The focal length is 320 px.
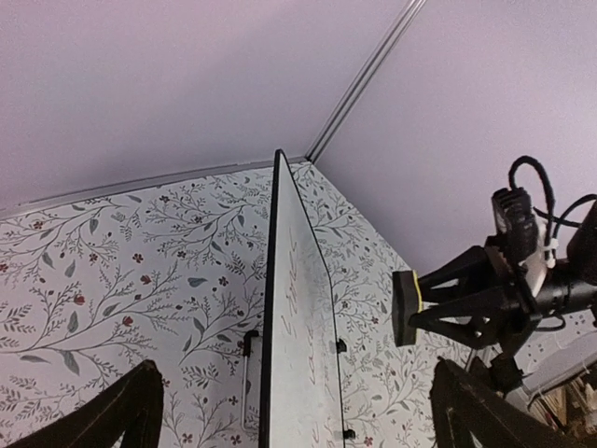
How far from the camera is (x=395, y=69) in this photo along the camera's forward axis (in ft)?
2.497

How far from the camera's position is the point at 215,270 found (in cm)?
50.6

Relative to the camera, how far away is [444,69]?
0.677m

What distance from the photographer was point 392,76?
772 millimetres

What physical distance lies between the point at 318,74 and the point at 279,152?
1.385 feet

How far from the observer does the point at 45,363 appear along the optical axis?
0.271m

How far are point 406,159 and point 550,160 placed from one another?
0.382 m

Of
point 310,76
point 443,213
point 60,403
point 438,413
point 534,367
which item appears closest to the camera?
point 438,413

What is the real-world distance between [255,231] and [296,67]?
0.356 metres

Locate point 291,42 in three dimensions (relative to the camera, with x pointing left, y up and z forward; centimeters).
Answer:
(0.8, 34.6, 55.6)

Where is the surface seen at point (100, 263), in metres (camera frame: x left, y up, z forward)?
(0.286, -0.064, 0.403)

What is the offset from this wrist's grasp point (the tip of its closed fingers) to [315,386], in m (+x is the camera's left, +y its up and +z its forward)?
(-0.020, -0.120, 0.203)

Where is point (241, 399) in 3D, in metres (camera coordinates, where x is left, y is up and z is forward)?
(0.073, -0.241, 0.376)

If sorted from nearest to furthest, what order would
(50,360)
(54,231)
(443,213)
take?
(50,360), (54,231), (443,213)

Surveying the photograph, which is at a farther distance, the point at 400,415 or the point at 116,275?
the point at 400,415

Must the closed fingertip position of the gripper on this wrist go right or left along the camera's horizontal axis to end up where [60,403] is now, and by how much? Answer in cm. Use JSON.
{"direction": "left", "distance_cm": 26.9}

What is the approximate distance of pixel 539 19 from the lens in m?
0.483

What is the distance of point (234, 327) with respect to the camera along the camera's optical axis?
1.481 ft

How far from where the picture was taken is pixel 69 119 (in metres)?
0.369

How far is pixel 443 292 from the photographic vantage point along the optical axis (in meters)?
0.268

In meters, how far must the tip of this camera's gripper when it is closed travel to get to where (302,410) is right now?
0.175

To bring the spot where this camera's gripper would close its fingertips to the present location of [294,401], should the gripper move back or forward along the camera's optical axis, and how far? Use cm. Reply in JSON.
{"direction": "forward", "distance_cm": 12.4}

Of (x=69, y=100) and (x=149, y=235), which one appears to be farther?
(x=149, y=235)

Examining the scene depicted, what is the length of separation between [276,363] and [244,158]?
2.076 feet

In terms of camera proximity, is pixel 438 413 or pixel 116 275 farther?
pixel 116 275

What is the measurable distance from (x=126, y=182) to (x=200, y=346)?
0.338 meters

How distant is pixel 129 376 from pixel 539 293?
0.964 ft
